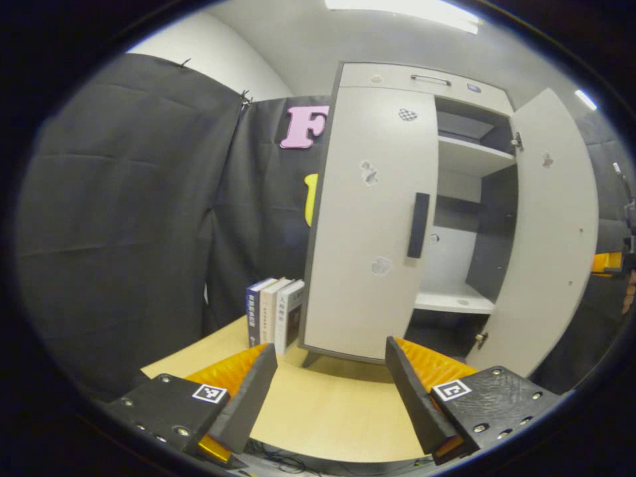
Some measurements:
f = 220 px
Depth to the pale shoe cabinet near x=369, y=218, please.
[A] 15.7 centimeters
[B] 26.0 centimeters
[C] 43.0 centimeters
C
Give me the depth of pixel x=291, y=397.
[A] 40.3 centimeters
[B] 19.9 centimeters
A
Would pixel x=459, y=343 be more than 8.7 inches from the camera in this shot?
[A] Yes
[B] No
A
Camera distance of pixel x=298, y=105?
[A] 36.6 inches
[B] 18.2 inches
A
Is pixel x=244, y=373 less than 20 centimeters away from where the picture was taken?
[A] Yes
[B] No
A
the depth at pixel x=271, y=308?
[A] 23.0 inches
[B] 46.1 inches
A
